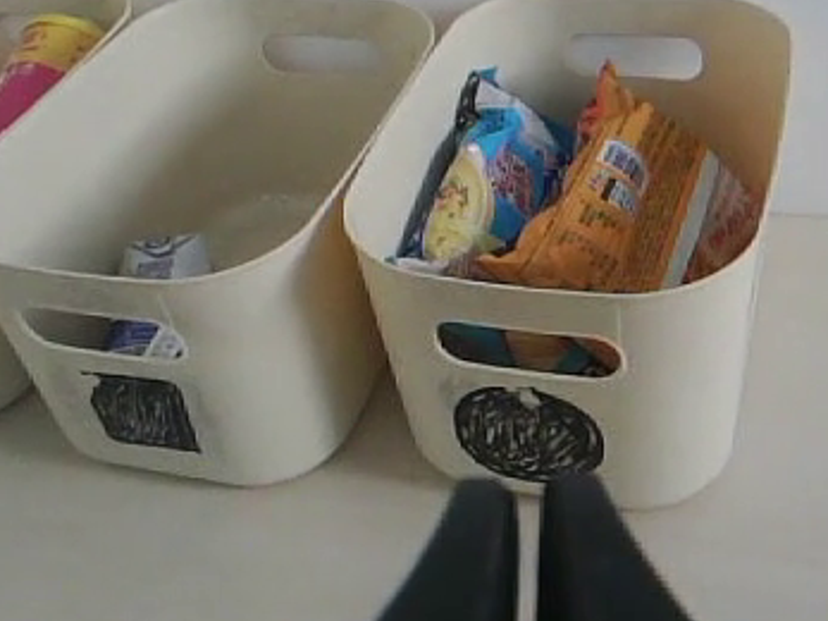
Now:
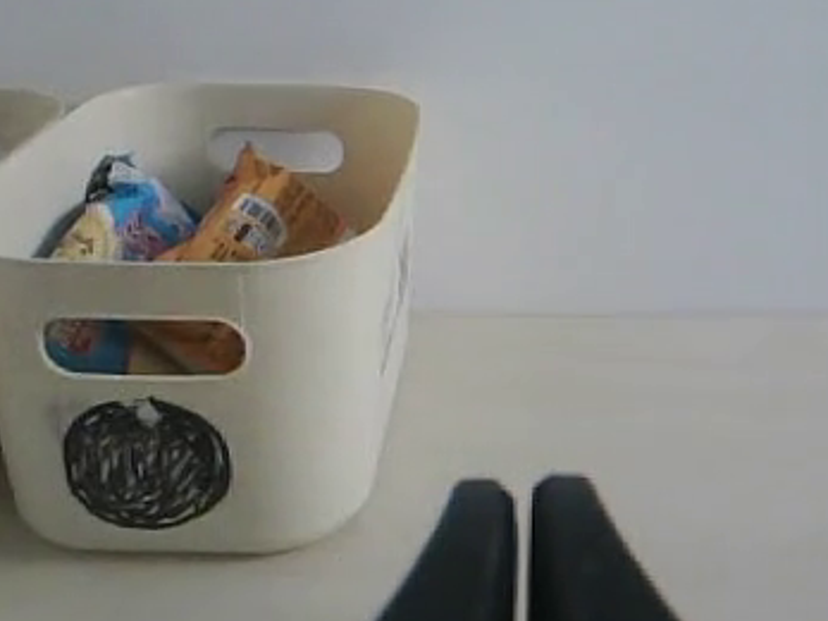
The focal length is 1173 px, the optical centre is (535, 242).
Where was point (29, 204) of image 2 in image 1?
[410, 157]
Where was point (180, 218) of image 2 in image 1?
[543, 140]
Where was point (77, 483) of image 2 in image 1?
[466, 440]
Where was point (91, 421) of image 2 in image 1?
[479, 398]
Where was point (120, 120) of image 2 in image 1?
[484, 39]
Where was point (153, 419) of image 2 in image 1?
[534, 403]
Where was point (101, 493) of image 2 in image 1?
[487, 450]
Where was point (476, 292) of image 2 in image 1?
out of view
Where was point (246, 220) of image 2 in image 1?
[611, 173]
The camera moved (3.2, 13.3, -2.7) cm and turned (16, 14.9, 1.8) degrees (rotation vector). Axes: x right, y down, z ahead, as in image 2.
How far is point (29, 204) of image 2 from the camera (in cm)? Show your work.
In image 1: (410, 157)
Lens distortion: small
Corrected for the turn = (410, 157) rotated by (-16, -14.9, -1.8) degrees = (80, 505)
Shift in y = 505 - 204 = 301 px
Pixels from centre = 505 - 242 = 263 px
Depth = (focal length × move down - pixels from centre × move ahead) / shift = (1173 × 13.3 - 263 × (-2.7)) / 301 = (15600.9 - (-710.1)) / 301 = 16311 / 301 = 54.2 cm
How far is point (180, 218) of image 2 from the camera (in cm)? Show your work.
In image 1: (543, 140)
Lens distortion: small
Corrected for the turn = (543, 140) rotated by (-16, -14.9, -1.8) degrees = (229, 479)
Shift in y = 479 - 218 = 261 px
Pixels from centre = 479 - 242 = 237 px
Depth = (focal length × move down - pixels from centre × move ahead) / shift = (1173 × 13.3 - 237 × (-2.7)) / 261 = (15600.9 - (-639.9)) / 261 = 16240.8 / 261 = 62.2 cm
